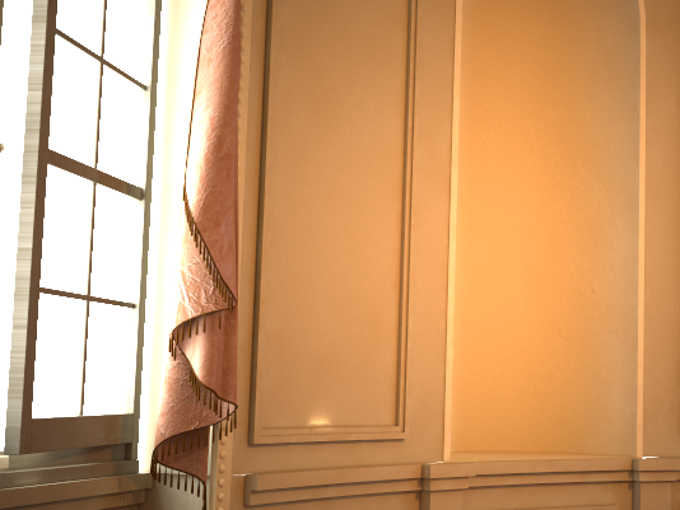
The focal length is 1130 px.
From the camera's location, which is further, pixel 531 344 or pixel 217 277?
pixel 531 344

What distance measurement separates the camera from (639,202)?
446 centimetres

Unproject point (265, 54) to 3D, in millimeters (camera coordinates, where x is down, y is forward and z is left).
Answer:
(-598, 3416, 218)

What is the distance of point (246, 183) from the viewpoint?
10.9 ft

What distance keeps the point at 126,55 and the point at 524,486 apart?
2.08 m

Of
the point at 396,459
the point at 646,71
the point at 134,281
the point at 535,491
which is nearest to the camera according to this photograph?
the point at 134,281

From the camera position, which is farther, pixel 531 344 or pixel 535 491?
pixel 531 344

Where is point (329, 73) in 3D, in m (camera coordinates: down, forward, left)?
(-0.58, 3.64, 0.03)

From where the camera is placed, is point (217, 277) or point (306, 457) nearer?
point (217, 277)

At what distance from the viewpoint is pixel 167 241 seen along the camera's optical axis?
3.36 m

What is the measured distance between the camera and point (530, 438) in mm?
4610

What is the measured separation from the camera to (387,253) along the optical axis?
3788 millimetres

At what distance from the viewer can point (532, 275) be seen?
15.4 ft

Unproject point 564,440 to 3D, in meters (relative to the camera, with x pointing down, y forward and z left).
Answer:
(0.77, 4.58, -0.92)

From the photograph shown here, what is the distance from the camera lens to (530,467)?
4.06 metres

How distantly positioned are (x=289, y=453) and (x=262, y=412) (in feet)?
0.61

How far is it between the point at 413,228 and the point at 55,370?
1418 mm

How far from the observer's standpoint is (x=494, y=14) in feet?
15.6

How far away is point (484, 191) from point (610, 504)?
137cm

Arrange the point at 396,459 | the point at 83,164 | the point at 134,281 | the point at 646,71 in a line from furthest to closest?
the point at 646,71 > the point at 396,459 > the point at 134,281 > the point at 83,164

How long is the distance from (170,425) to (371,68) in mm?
1396

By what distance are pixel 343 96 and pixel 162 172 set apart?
2.17 ft

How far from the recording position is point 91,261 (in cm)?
302
